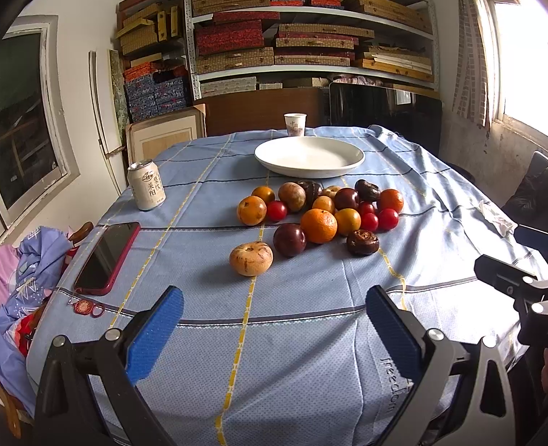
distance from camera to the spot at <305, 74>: 53.0 in
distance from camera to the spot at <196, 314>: 7.8 in
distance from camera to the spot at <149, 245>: 11.8 in
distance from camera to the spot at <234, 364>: 5.9 in
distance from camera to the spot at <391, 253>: 9.8 in
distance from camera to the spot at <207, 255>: 10.9 in
